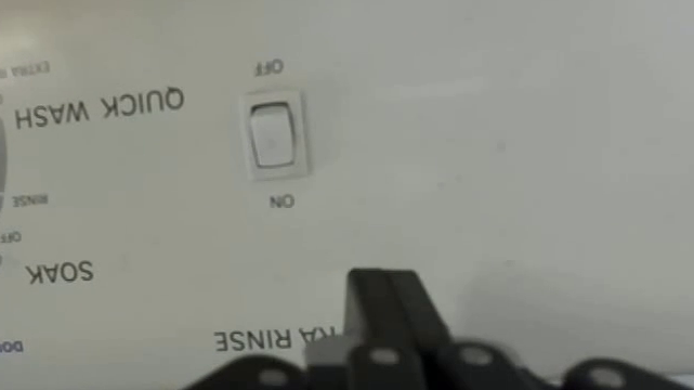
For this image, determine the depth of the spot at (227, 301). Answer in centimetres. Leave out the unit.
20.1
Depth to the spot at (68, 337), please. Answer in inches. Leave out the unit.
8.1
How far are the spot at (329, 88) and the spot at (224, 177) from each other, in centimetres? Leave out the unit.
3.4
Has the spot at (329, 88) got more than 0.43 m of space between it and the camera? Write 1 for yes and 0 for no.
0
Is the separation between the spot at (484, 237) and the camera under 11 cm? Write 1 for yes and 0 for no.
0
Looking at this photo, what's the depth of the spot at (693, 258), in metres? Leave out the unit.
0.190
